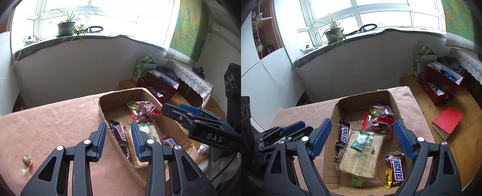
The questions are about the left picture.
<question>Is the spot at (x=104, y=37) at a shallower depth than the pink cloth seen at (x=60, y=120)? (yes/no)</question>
<answer>no</answer>
<question>Identify the one closer to the camera: the spot at (x=96, y=75) or the spot at (x=138, y=107). Tell me briefly.</question>
<answer>It's the spot at (x=138, y=107).</answer>
<question>How far does the camera sit from the spot at (x=119, y=53)? Tell me briefly.</question>
<answer>The camera is 71.4 centimetres from the spot at (x=119, y=53).</answer>
<question>Work out whether the spot at (x=109, y=169) or the spot at (x=57, y=91) is the more distant one. Tell me briefly.</question>
<answer>Farther: the spot at (x=57, y=91)</answer>
